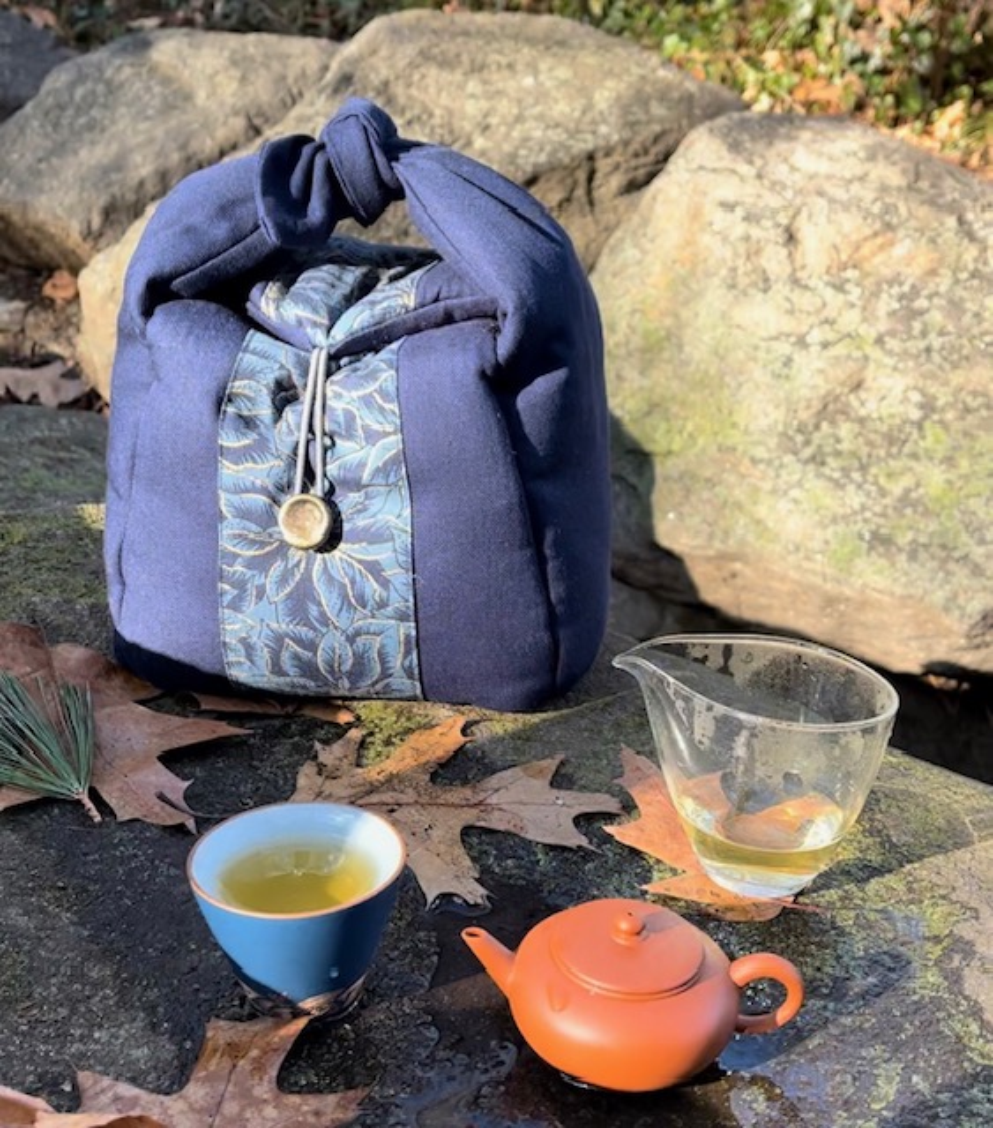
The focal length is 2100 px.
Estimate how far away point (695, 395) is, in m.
1.21
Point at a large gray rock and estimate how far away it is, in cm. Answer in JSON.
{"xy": [492, 117], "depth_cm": 134.5}
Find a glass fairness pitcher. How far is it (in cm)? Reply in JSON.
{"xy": [762, 748], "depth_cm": 72.1}
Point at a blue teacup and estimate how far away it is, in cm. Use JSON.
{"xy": [298, 901], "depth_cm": 65.7}
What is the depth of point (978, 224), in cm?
118.5
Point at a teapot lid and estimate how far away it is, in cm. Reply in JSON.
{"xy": [627, 947], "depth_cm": 63.9}
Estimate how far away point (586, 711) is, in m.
0.87
